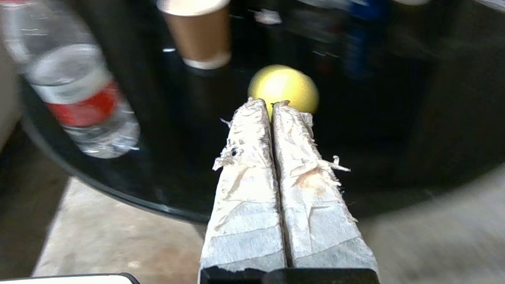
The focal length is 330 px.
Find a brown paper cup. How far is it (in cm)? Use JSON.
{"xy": [192, 5], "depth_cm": 42.4}
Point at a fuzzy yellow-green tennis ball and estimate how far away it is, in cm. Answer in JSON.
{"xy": [279, 85], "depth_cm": 35.0}
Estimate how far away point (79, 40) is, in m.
0.298
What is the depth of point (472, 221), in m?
0.713
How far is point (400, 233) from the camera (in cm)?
71.3
